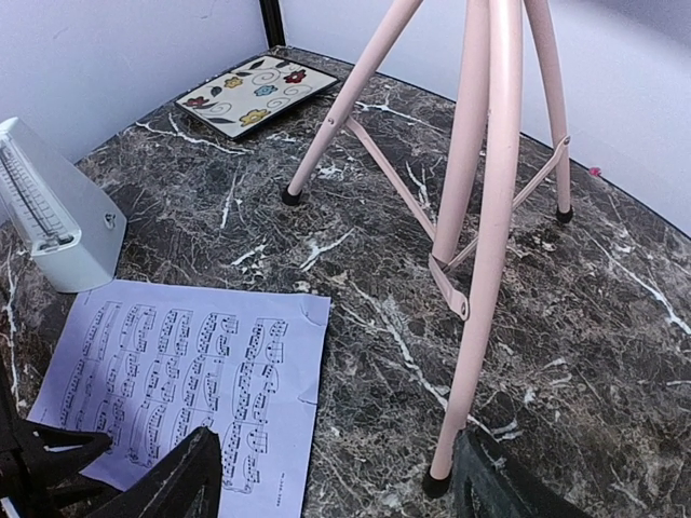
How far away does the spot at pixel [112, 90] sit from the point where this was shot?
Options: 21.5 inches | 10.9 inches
21.5 inches
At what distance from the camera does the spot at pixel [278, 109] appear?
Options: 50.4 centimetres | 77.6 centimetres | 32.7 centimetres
50.4 centimetres
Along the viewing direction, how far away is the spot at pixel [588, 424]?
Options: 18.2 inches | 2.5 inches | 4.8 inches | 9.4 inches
9.4 inches
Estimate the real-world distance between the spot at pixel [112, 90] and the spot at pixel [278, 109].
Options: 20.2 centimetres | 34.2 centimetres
34.2 centimetres
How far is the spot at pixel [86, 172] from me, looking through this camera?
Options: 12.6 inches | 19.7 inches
19.7 inches
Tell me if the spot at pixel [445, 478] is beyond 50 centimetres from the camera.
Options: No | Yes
No
